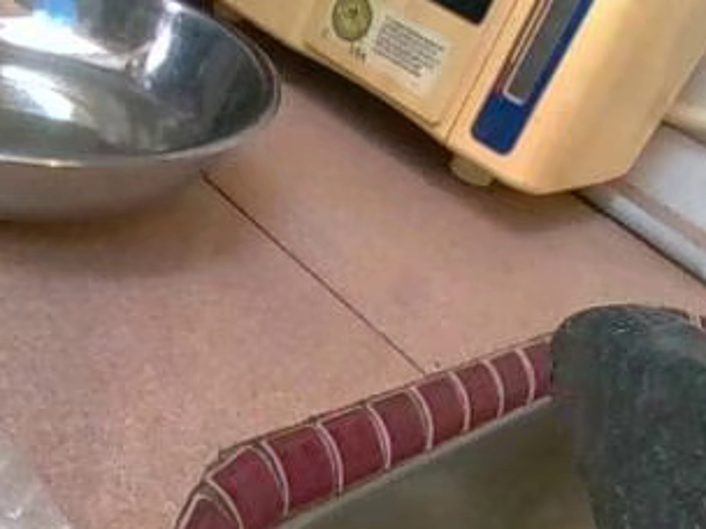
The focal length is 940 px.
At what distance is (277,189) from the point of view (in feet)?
1.07

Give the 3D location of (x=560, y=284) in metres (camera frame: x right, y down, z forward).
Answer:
(0.075, 0.007, 0.357)

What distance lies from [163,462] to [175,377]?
3.0 cm

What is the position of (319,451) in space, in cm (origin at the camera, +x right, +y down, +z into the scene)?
(-0.9, 4.4, 21.8)

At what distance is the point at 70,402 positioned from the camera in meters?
0.19

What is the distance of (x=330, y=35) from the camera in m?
0.39

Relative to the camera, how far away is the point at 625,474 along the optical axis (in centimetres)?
8.9

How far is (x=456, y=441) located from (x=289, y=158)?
0.14 m

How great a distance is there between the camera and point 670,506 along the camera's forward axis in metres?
0.08

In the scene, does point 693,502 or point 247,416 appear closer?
point 693,502

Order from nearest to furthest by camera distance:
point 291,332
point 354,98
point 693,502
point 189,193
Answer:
point 693,502 < point 291,332 < point 189,193 < point 354,98

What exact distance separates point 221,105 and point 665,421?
0.24 meters

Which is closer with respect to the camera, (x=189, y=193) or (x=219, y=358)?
(x=219, y=358)

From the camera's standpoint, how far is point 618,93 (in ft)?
1.17

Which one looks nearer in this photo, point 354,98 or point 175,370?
point 175,370

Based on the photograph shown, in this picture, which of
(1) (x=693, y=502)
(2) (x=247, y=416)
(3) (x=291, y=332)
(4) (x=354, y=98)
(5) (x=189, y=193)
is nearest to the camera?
(1) (x=693, y=502)

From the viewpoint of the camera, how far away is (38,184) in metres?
0.22

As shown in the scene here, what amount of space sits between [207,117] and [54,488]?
0.16m

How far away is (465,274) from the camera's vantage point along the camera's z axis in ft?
1.08

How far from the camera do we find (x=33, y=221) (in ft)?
0.78

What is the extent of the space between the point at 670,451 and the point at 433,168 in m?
0.33

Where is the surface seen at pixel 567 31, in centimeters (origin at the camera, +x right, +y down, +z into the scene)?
(7.2, -8.1, 33.5)

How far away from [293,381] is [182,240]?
0.06m
